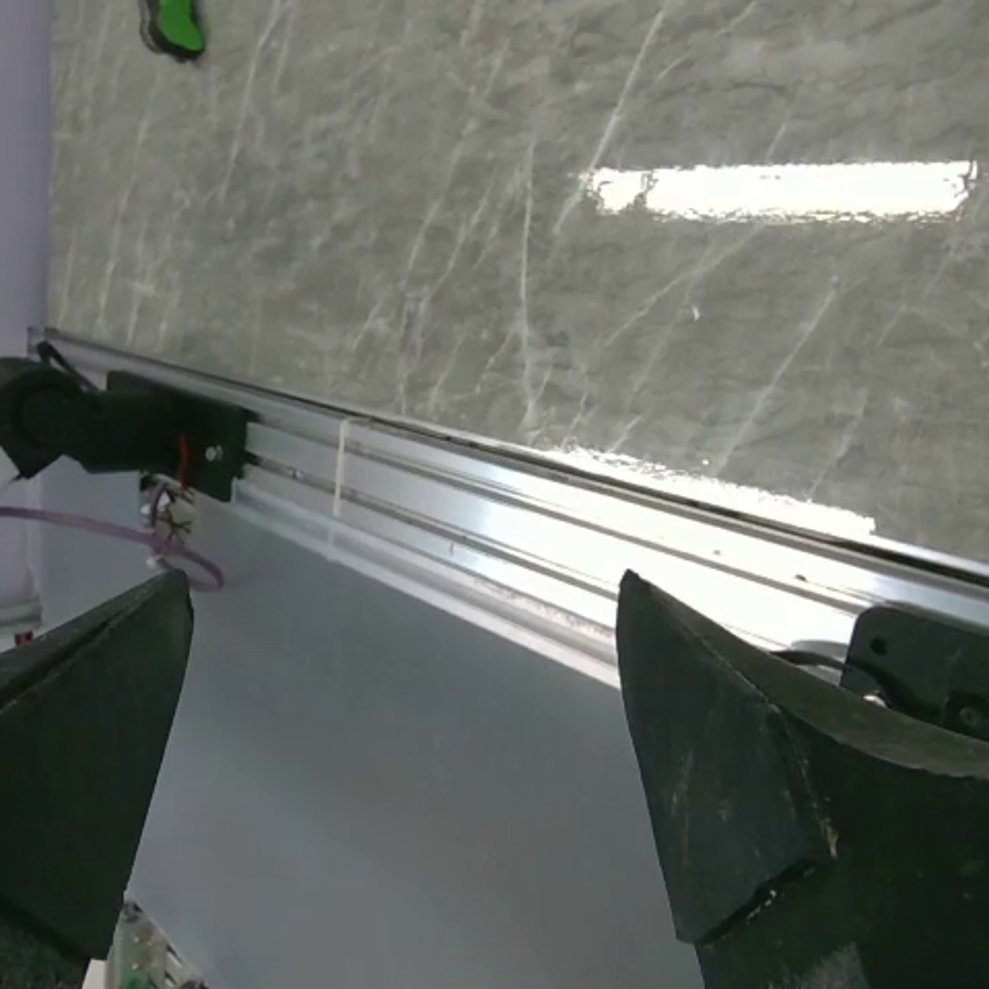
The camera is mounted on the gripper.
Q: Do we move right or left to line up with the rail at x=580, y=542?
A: Looks like right.
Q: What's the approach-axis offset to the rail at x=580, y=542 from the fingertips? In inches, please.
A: The rail at x=580, y=542 is 5.9 in ahead.
